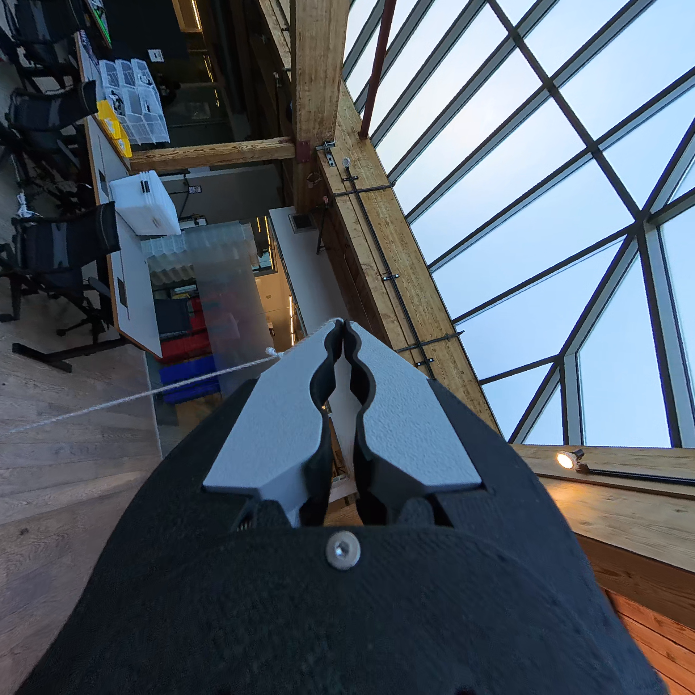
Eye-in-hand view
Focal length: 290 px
The photo places the white table at (131, 285) at a depth of 269 cm.
In this image, the depth of the spot at pixel (80, 114) is roughly 234 cm.
Of the spot at pixel (456, 197) and the spot at pixel (54, 500), the one sitting further away is the spot at pixel (456, 197).
The spot at pixel (77, 583) is at a depth of 217 cm.
A straight line from the spot at pixel (77, 583) to the white table at (131, 285) would be 238 cm long.
The depth at the spot at pixel (307, 159) is 443 cm.
